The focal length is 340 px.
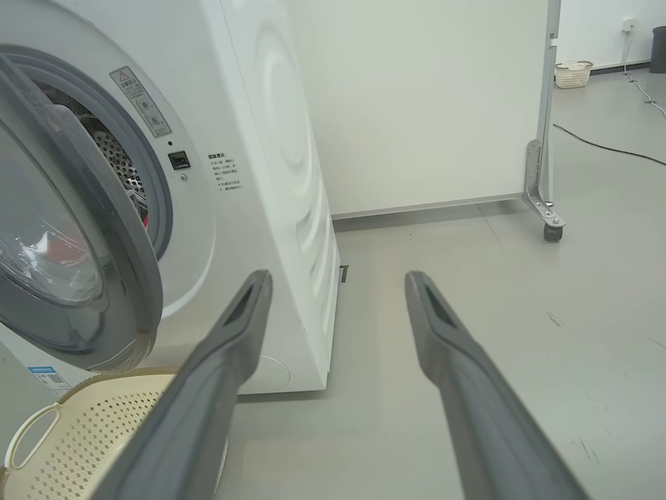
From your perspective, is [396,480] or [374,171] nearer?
[396,480]

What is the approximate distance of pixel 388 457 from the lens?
50.2 centimetres

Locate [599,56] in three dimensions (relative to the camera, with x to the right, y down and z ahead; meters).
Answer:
(1.859, -1.347, 2.338)

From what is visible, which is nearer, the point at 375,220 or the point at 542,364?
the point at 542,364

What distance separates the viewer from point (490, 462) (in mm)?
57

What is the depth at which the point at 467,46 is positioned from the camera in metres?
0.78

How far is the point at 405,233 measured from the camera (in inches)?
41.22

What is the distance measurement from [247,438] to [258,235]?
364 millimetres

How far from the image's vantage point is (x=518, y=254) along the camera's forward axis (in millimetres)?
865

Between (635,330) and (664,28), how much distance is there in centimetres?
264.6

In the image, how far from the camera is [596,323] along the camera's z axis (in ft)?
2.11

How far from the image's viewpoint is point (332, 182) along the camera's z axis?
100.4 cm

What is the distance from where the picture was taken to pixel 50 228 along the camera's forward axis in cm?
49.3

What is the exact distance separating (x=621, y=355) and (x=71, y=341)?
33.43 inches

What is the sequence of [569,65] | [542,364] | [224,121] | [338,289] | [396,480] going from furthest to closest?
[569,65] → [338,289] → [542,364] → [396,480] → [224,121]

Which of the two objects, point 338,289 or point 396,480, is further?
point 338,289

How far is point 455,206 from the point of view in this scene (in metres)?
1.13

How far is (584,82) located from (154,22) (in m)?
2.67

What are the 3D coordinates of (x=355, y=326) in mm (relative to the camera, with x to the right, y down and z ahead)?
(48, 166, 746)

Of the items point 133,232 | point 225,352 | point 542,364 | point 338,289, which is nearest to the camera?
point 225,352

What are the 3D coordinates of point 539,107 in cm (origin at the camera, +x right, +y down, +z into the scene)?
(50.9, -35.0, 84.3)

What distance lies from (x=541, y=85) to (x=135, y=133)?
88.3 centimetres

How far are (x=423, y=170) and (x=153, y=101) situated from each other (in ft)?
2.49
